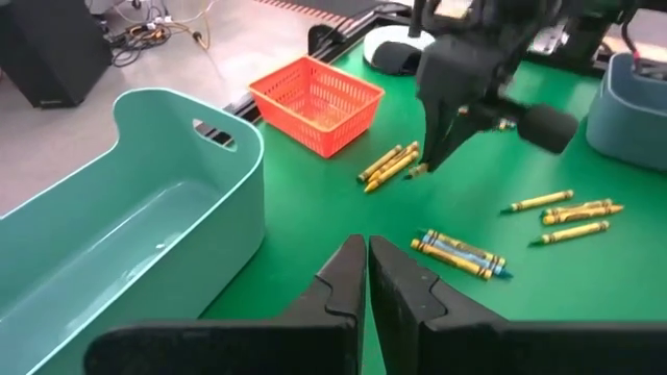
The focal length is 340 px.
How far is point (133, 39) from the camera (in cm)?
255.5
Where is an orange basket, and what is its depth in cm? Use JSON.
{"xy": [318, 103], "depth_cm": 50.6}
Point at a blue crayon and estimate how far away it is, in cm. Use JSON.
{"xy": [429, 240], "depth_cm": 34.3}
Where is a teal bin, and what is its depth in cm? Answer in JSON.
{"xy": [128, 244], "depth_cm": 34.8}
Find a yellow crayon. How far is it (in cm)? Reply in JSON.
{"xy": [462, 264], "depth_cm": 32.4}
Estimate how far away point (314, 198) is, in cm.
39.0
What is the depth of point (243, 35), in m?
2.618
